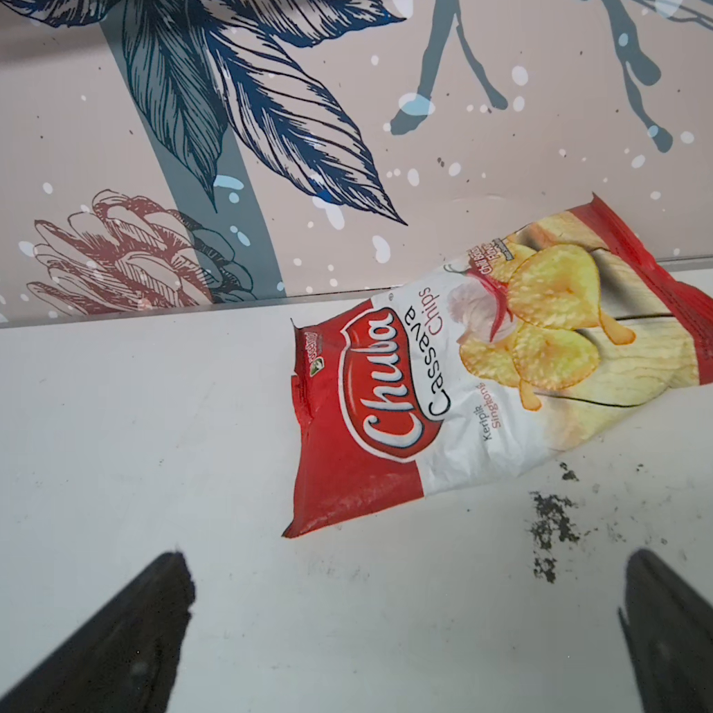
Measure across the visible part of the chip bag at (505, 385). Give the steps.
Real size ≈ 14.5 cm
Edges: (451, 262), (539, 461)
Size in the image = √((539 − 451)² + (461 − 262)²) = 218 px
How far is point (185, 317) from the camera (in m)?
0.471
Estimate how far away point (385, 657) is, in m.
0.220
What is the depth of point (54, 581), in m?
0.276
